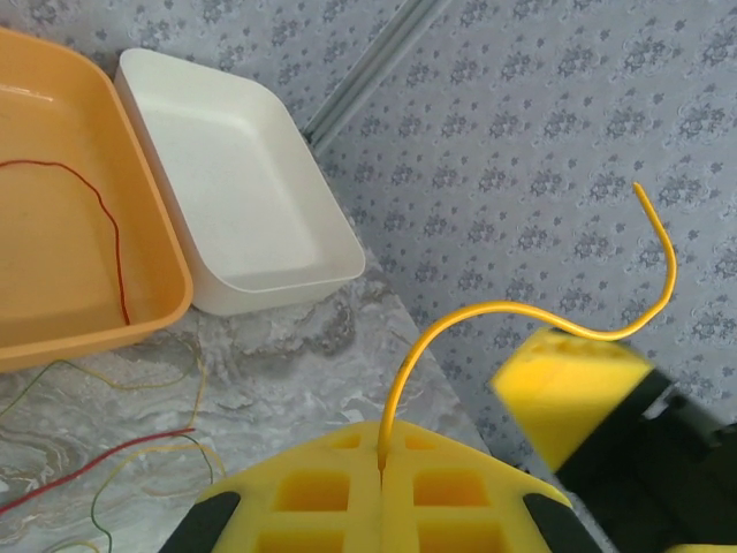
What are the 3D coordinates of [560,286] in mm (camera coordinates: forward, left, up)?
(696, -287, -14)

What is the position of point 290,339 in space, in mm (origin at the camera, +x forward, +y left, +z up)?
(578, 106, -79)

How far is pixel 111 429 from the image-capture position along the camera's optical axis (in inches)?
15.33

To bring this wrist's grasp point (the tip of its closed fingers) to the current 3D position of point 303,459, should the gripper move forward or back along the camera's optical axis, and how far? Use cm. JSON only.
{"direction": "back", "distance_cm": 1.9}

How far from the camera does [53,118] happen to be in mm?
508

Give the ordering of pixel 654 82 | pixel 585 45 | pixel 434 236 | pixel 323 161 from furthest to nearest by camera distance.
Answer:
pixel 323 161
pixel 434 236
pixel 585 45
pixel 654 82

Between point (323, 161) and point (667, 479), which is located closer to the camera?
point (667, 479)

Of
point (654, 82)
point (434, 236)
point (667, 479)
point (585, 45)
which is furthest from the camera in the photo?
point (434, 236)

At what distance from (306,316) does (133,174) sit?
0.889 ft

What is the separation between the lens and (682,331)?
61.0 centimetres

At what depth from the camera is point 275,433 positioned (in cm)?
49.1

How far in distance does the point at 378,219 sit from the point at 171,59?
434 millimetres

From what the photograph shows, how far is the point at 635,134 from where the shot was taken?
610 mm

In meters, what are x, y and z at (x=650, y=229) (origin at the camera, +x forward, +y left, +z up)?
(0.615, -0.379, 0.065)

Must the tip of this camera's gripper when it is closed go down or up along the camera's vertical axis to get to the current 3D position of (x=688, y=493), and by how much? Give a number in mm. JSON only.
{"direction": "down", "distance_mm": 41}

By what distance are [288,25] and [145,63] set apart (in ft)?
0.70

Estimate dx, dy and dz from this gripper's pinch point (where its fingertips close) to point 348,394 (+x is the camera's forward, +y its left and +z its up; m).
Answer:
(0.498, 0.035, -0.118)

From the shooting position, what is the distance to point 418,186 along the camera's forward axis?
32.14 inches

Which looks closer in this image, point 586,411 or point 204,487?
point 586,411

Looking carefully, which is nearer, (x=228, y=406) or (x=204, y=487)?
(x=204, y=487)

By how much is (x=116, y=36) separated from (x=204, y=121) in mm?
163

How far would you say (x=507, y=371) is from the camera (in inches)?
5.99

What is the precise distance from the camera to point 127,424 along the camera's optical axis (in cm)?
39.9

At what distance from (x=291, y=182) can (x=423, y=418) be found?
0.41 meters

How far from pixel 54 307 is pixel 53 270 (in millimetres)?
40

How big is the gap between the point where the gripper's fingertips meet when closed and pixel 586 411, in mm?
109

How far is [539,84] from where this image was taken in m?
0.67
